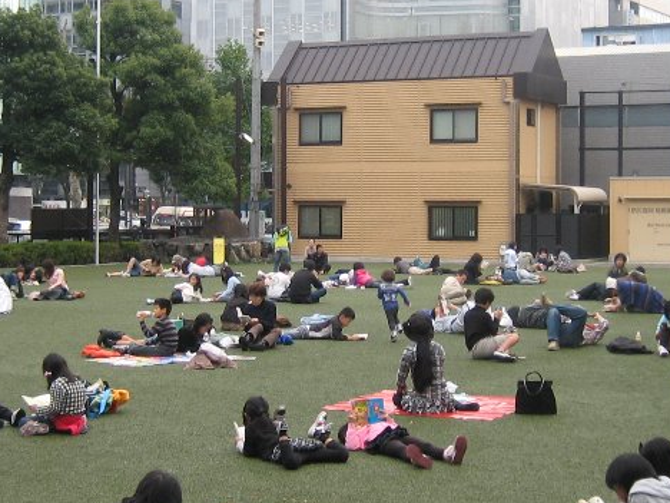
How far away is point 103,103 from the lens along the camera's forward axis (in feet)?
146

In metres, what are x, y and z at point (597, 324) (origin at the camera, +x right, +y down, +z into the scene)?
(4.05, 1.12, 19.72)

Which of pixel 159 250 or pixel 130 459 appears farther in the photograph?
pixel 159 250

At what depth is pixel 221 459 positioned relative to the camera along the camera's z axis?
11182mm

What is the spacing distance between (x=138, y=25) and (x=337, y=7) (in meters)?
34.1

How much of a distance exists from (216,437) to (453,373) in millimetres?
5161

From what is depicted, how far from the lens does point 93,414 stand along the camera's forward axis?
13.1m

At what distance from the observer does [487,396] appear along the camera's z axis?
14548mm

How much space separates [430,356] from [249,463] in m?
3.07

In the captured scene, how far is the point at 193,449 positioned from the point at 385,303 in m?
10.1

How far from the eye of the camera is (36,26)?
42.6 meters

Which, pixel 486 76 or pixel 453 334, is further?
pixel 486 76

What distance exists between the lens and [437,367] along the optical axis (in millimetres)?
13473

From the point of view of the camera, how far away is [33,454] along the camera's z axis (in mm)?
11364

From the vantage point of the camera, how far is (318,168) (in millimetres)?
45876

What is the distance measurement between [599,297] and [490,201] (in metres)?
16.6

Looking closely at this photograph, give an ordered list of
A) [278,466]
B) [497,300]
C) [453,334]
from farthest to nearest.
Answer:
[497,300], [453,334], [278,466]

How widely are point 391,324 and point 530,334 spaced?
230 cm

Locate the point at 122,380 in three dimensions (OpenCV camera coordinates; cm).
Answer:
(-265, 160, 1587)

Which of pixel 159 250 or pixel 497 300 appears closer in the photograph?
pixel 497 300

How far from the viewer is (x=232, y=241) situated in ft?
147

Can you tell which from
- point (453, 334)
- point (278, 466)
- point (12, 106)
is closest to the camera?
point (278, 466)

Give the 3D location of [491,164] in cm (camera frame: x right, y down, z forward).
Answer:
(536, -300, 4345)
